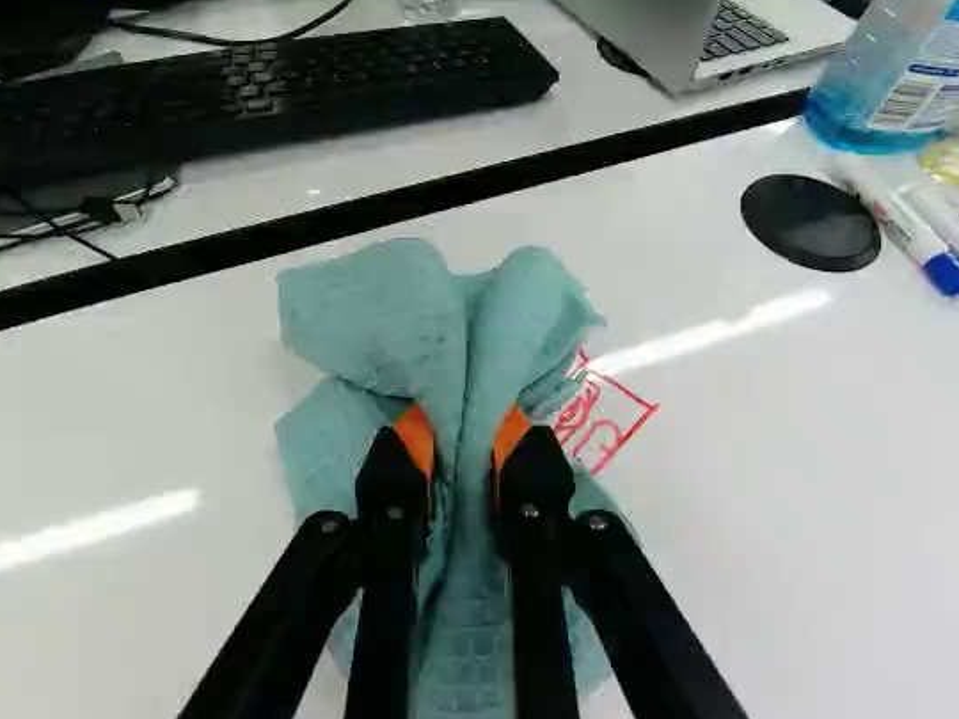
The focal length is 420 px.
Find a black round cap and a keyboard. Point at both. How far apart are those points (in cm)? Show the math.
Black round cap: at (810, 222), depth ≈ 28.2 cm
Keyboard: at (235, 96), depth ≈ 29.9 cm
Offset in the image plane ≈ 40.6 cm
Depth offset = 29.9 - 28.2 = 1.7 cm
Distance = √(offset in the image plane² + depth offset²) = √(40.6² + 1.7²) = 40.6 cm
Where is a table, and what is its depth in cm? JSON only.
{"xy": [93, 416], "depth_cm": 21.8}
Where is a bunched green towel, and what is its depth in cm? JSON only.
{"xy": [412, 318], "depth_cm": 18.0}
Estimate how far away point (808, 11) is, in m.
0.395
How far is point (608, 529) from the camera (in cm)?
11.9
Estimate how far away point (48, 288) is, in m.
0.258
